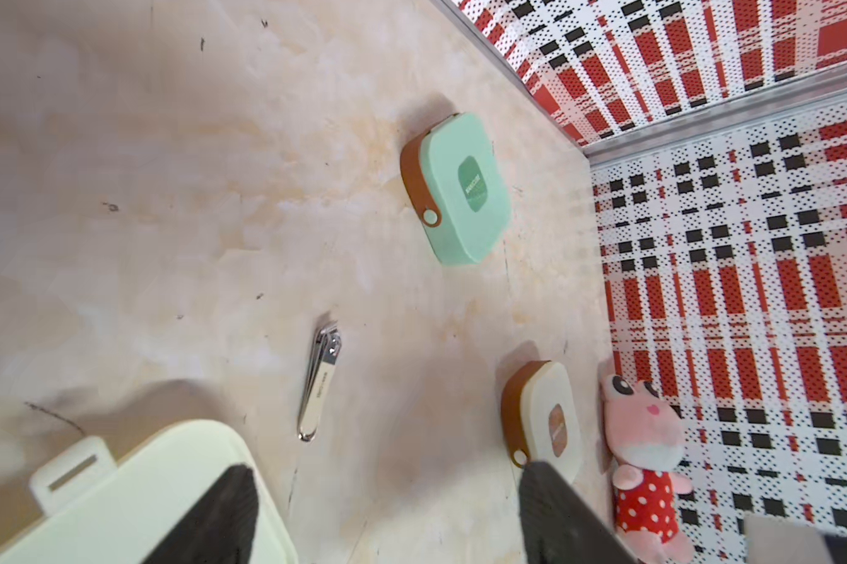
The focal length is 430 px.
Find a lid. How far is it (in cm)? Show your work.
Position in the image: (466, 184)
Edge pixels: (444, 121), (490, 251)
Size in pixels = sqrt((490 - 444)^2 + (251 - 121)^2) = 138 px
Actual size: about 10.6 cm
Distance from the camera = focal length * actual size / size in pixels = 430 * 10.6 / 138 = 33.0 cm
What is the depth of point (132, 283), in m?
0.176
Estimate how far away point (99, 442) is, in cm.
15.6
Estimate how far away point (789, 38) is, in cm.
53.5
